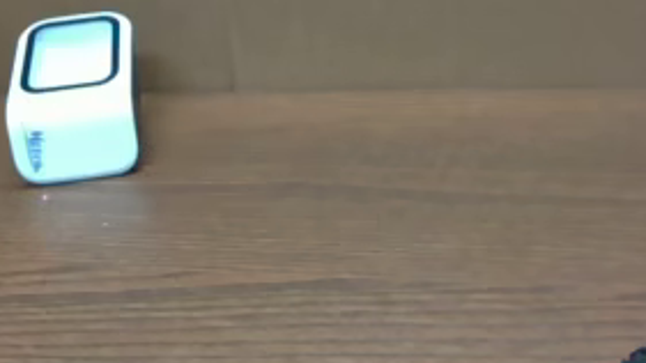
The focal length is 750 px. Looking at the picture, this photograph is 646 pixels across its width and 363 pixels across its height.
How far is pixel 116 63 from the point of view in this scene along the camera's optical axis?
535 mm

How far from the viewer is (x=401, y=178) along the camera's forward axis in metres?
0.51

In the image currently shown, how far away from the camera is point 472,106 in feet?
1.97

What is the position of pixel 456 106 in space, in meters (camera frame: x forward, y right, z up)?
(0.602, 0.105, 0.060)

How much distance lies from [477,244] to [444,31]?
0.23m

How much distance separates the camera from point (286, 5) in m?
0.61

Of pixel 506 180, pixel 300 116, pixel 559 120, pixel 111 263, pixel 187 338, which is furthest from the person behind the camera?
pixel 300 116

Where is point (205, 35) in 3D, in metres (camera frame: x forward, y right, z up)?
(0.636, -0.103, 0.127)

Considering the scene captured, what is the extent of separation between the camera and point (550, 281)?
40.8cm

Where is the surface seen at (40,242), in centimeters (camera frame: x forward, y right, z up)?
(46.6, -18.0, -3.9)

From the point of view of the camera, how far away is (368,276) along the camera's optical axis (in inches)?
16.51

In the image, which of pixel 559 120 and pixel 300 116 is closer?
pixel 559 120

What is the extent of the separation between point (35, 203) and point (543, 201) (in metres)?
0.34

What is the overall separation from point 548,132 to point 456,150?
7.2 cm

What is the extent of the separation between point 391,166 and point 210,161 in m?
0.13

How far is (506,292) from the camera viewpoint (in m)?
0.40

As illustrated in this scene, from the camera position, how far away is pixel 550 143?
1.768 feet

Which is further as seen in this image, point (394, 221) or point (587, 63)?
point (587, 63)

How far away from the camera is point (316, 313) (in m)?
0.40

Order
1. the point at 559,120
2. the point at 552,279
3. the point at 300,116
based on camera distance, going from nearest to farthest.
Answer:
the point at 552,279 → the point at 559,120 → the point at 300,116

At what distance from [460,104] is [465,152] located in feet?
0.26

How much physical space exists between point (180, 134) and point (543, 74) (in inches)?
11.64

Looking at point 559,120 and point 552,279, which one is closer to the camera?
point 552,279
